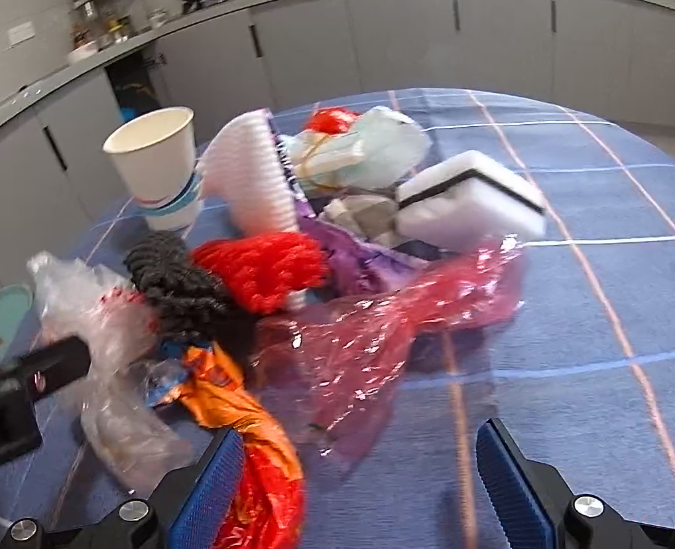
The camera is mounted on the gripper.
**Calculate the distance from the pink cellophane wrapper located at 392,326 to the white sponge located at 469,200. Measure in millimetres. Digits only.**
63

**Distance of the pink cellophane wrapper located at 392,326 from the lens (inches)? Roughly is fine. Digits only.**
6

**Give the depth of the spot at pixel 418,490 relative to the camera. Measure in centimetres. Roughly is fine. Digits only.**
13

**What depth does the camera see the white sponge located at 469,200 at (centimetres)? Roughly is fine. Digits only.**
17

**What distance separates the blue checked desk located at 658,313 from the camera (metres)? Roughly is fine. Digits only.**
0.17

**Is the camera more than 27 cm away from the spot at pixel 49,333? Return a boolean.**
False

